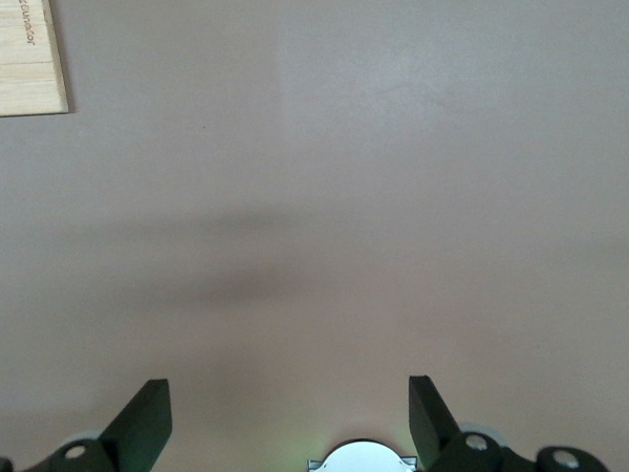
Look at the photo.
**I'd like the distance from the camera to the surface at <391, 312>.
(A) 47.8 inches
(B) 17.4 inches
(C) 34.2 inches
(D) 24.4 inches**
(D) 24.4 inches

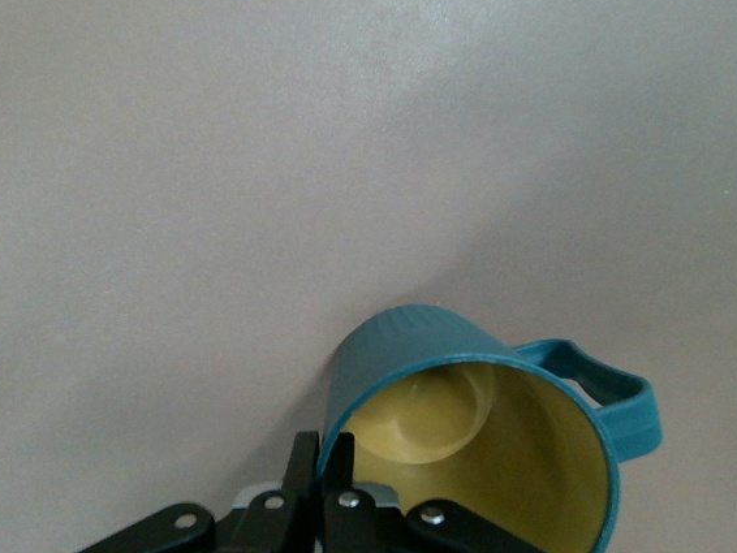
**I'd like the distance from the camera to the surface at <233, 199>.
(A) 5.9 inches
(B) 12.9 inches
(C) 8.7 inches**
(C) 8.7 inches

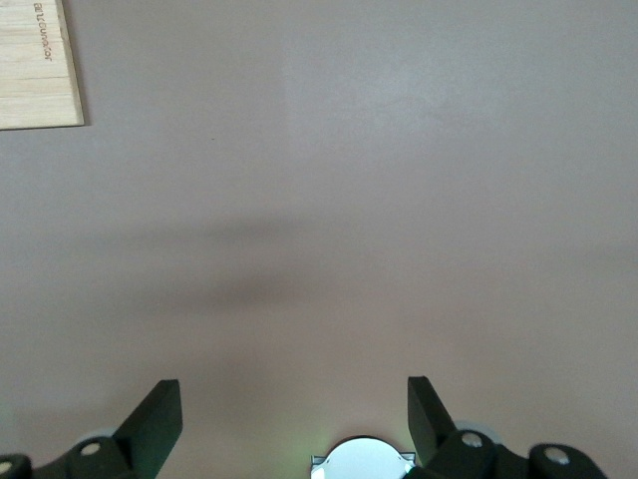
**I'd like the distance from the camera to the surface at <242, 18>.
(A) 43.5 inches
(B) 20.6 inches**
(B) 20.6 inches

